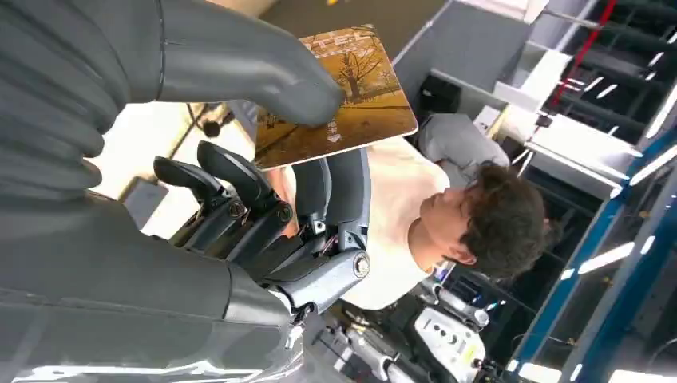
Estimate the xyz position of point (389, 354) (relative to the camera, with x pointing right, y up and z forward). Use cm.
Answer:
(27.6, -86.8, 185.5)

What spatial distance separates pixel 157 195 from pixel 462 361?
68.23 inches

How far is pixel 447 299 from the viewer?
6.905ft

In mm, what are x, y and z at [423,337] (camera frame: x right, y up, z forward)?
(445, -755, 1812)

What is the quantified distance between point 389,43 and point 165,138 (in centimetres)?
35.8

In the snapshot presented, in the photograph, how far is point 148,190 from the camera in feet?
1.63

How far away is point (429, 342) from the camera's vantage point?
178.9cm

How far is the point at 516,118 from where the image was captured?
2895mm

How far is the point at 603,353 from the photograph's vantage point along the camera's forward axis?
350.2 centimetres

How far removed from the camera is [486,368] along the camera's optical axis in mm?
1832

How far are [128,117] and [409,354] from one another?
6.059ft

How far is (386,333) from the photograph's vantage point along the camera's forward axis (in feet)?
6.41

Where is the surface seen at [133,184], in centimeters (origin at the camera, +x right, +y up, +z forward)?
(-29.2, 1.3, 48.9)

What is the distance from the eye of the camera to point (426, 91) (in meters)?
3.14

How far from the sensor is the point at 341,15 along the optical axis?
0.38m

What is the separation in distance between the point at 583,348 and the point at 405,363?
2.88m
